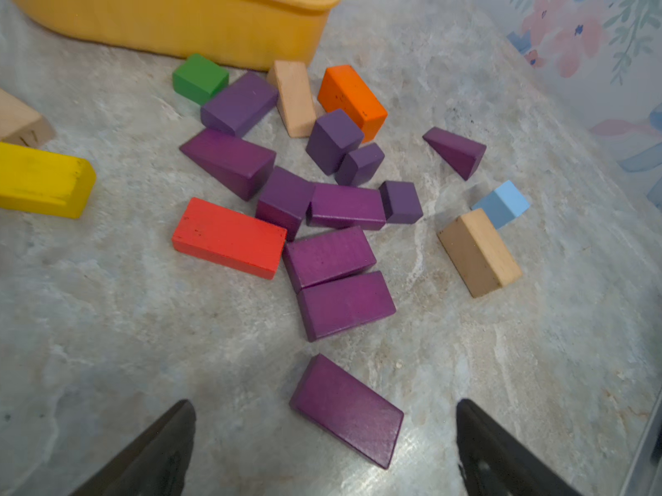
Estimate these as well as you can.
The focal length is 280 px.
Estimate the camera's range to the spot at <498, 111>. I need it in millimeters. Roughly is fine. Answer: ~378 millimeters
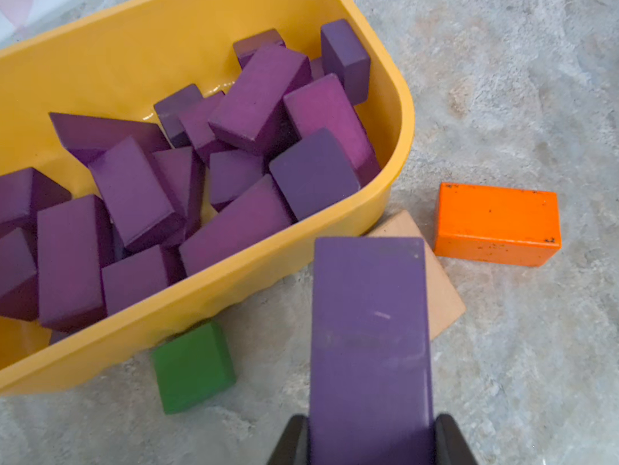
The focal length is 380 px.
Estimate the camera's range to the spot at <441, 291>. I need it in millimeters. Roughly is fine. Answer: ~191 millimeters
